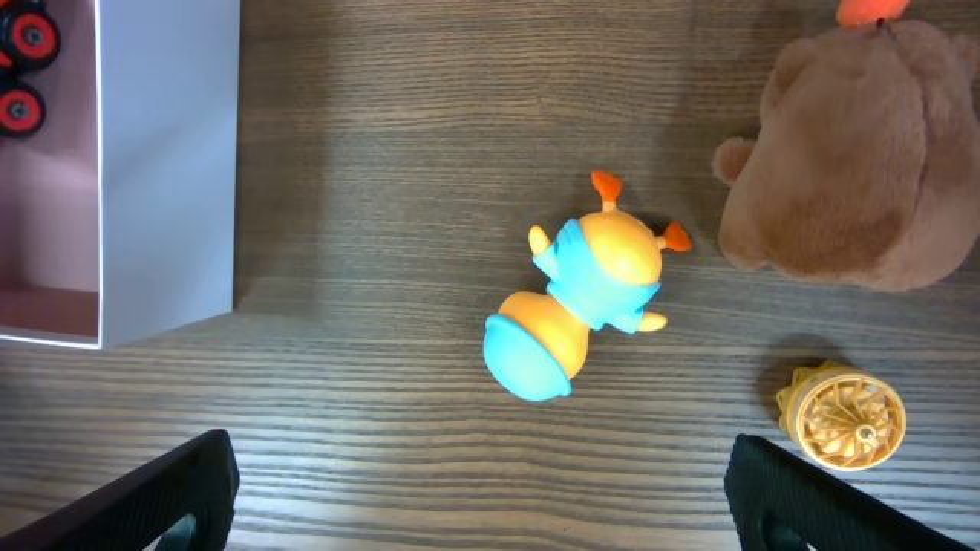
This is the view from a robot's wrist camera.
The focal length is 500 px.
Point to a brown plush bear, then give the depth in cm. Not visible? Then just say "N/A". <865, 153>, 17.5 centimetres
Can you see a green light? no
At which pixel can you see the small yellow ridged disc, and how far away, in cm? Not visible? Then just say "N/A". <842, 417>, 24.1 centimetres
